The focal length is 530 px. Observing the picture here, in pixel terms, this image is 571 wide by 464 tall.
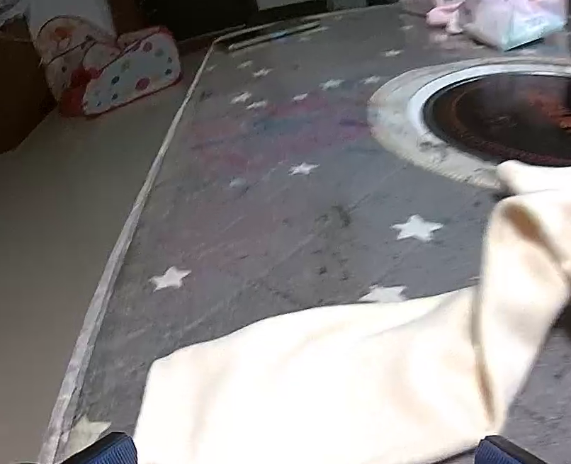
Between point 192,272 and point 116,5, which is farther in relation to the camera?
point 116,5

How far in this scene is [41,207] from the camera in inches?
88.30

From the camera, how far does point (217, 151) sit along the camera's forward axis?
0.448 metres

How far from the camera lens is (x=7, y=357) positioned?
1386 millimetres

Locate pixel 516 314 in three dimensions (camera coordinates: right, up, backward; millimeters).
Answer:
(88, -30, -186)

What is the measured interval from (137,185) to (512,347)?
2087 mm

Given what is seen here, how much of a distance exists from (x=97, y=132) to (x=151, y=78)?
1.789 feet

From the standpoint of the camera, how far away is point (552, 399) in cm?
17.7

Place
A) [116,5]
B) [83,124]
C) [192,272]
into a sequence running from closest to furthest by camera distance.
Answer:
[192,272]
[83,124]
[116,5]

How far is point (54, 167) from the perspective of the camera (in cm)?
265.7

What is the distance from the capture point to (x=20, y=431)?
112.8cm

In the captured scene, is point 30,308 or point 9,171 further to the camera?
point 9,171

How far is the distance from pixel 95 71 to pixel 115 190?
5.378ft

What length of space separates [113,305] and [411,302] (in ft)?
0.561

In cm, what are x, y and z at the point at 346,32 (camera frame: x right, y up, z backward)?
(8.8, 30.4, -75.4)

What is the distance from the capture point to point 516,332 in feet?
0.608

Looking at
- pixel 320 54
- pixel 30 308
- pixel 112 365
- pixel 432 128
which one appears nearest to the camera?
pixel 112 365

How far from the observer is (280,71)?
62.7 centimetres

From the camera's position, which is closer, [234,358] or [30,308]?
[234,358]

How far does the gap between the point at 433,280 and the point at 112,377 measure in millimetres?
165

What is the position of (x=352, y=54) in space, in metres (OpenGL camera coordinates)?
(0.082, 0.226, -0.637)

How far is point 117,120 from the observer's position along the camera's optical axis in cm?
301.2

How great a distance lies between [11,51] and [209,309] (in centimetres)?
392.7
